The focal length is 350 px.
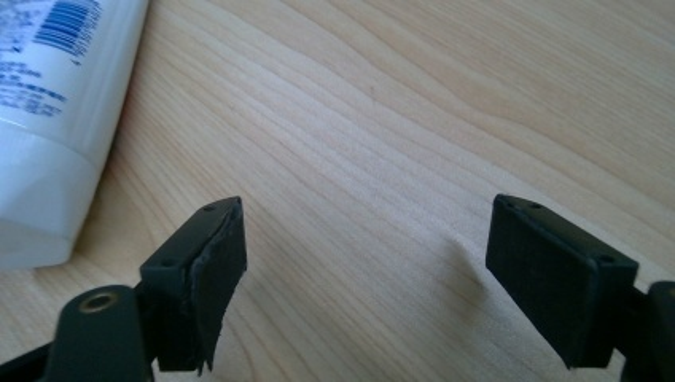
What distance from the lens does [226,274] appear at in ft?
0.258

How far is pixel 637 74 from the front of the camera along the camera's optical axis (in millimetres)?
144

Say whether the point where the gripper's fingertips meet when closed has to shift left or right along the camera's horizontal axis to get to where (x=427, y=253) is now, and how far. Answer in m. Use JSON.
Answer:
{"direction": "right", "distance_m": 0.021}

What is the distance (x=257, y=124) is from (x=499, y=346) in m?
0.112

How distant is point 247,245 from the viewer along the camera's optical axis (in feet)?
0.382

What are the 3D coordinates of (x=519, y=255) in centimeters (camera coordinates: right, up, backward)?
(4.2, -1.5, -8.0)

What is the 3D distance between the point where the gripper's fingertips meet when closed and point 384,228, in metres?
0.011

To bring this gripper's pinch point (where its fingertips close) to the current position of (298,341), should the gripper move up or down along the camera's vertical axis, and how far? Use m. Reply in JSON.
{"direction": "down", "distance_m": 0.039}

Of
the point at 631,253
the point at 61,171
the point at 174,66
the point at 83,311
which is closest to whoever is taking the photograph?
the point at 83,311

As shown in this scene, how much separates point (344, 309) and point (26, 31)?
13.1 cm

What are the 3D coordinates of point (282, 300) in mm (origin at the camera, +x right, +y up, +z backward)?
(-17, -35, -110)

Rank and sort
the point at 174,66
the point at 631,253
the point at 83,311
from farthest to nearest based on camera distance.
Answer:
the point at 174,66 > the point at 631,253 > the point at 83,311

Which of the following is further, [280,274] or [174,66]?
[174,66]

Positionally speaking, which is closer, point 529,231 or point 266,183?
point 529,231

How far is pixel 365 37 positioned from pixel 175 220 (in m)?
0.108

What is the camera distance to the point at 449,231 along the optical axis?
11.8 cm

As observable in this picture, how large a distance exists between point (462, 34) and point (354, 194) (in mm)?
91

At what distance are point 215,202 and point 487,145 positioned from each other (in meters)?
0.099

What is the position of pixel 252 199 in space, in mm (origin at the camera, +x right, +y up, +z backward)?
(-30, -3, -122)

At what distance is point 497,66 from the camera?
0.145 meters

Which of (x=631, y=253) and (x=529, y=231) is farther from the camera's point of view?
(x=631, y=253)

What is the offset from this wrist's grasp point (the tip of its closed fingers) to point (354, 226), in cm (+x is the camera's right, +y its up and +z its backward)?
(-0.3, -0.6, -0.6)

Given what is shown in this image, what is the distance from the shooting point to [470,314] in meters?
0.108

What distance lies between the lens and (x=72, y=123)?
10.0 cm

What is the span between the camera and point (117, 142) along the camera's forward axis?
0.130 m

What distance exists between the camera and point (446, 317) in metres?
0.108

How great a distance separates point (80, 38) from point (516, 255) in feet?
0.480
